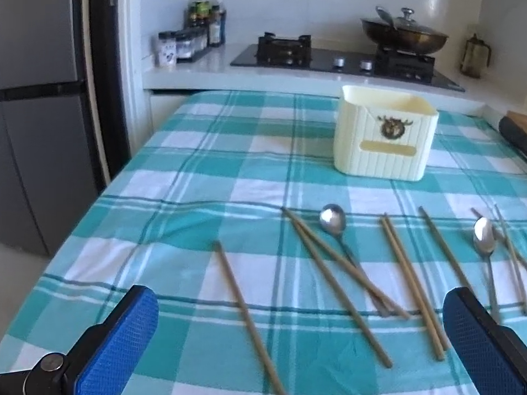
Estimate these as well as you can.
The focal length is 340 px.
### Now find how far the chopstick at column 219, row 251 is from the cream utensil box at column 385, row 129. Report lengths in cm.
approx. 31.1 cm

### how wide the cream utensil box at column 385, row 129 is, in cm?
approx. 15.8 cm

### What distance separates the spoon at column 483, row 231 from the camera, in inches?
approx. 16.9 in

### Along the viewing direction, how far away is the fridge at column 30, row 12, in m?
approx. 0.681 m

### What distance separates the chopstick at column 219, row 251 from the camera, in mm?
approx. 391 mm

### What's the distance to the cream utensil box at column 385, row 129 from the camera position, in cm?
approx. 51.7 cm

